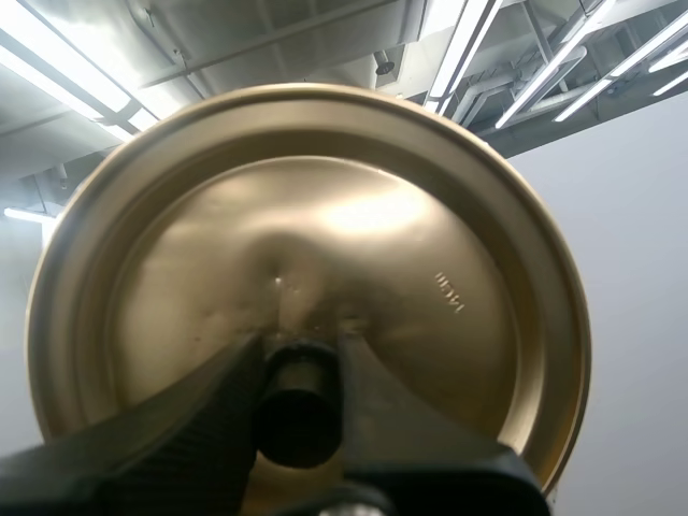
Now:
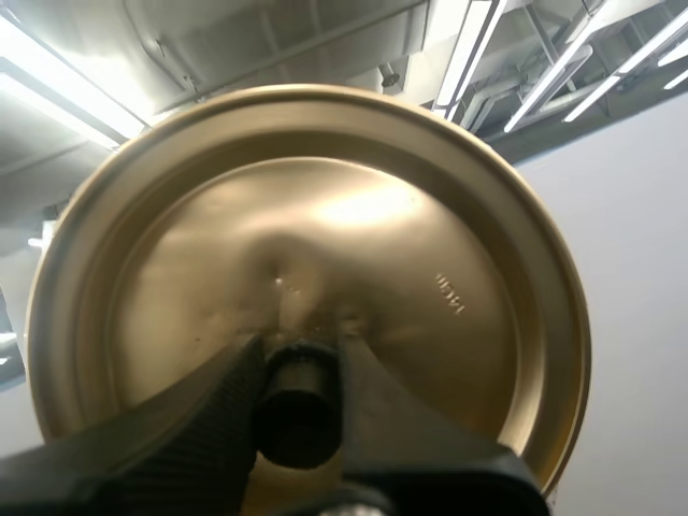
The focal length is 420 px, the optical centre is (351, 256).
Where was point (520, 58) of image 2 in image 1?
[515, 55]
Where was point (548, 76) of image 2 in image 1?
[542, 75]
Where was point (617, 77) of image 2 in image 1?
[609, 81]
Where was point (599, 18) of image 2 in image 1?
[595, 20]
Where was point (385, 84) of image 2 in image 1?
[379, 72]
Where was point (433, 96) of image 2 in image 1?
[427, 87]
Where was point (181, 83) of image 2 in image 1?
[170, 56]
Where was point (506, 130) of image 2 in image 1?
[497, 127]
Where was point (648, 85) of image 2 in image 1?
[638, 90]
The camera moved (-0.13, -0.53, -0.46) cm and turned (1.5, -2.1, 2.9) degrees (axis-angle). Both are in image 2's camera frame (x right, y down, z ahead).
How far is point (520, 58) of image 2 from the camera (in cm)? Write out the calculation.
In image 1: (515, 55)
Lens distortion: small
With the camera's turn undone = (515, 55) rotated by (-1.5, 2.1, -2.9) degrees = (521, 57)
Disparity in x = 521 - 520 = 1 px, too small to triangulate
Depth ≈ 437.2 cm
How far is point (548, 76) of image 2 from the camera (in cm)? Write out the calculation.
In image 1: (542, 75)
Lens distortion: small
With the camera's turn undone = (542, 75) rotated by (-1.5, 2.1, -2.9) degrees = (549, 75)
Disparity in x = 549 - 548 = 1 px, too small to triangulate
Depth ≈ 389.3 cm
